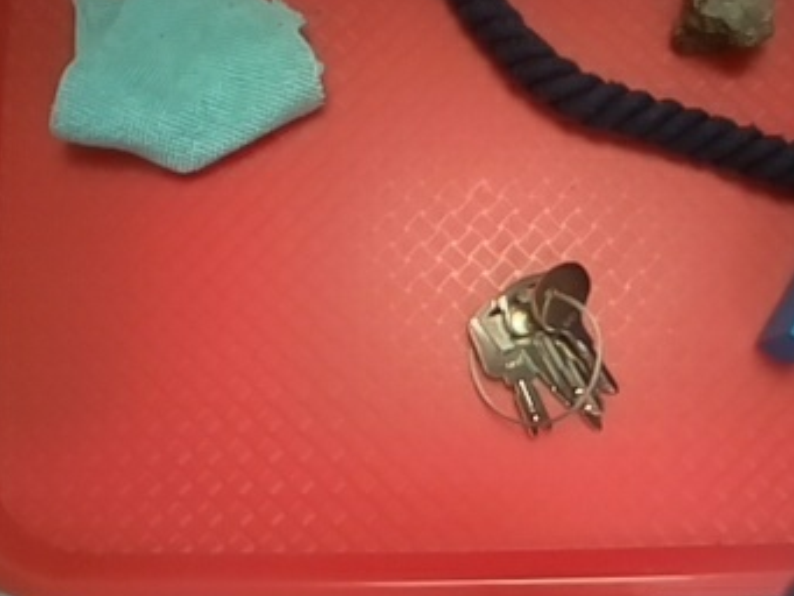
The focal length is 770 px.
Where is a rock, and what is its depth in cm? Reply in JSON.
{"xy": [725, 8], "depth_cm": 26.8}
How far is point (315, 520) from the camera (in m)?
0.29
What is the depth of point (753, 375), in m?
0.29
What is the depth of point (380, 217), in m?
0.29
